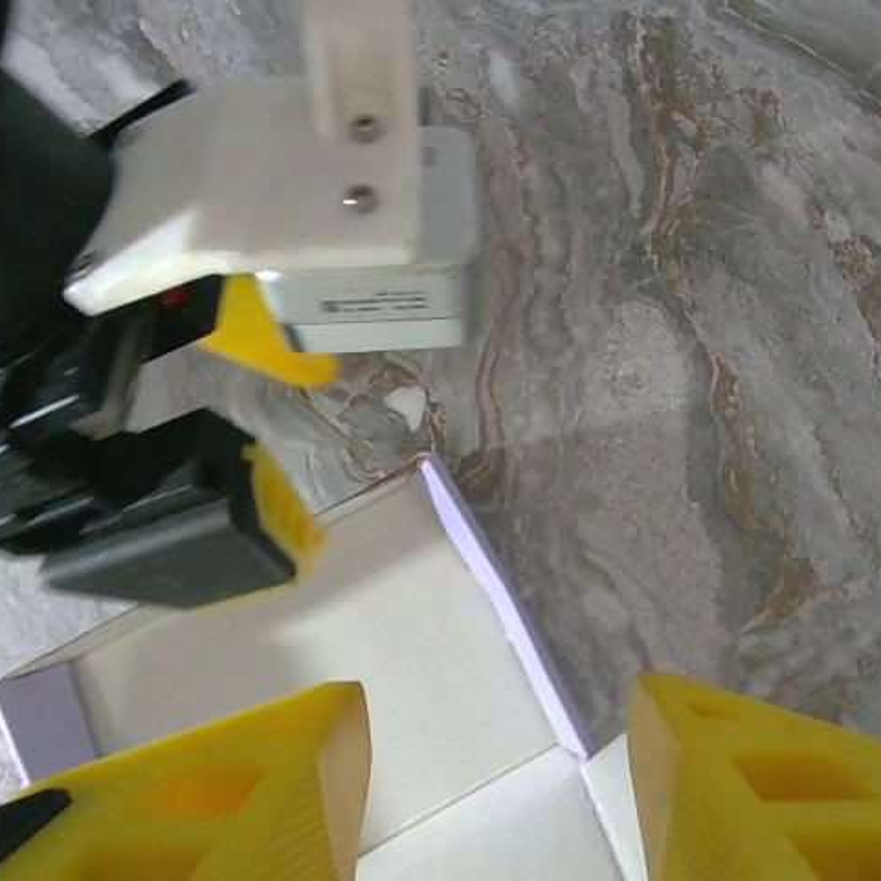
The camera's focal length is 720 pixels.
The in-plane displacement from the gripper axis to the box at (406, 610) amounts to 4 cm to the left and 14 cm down.
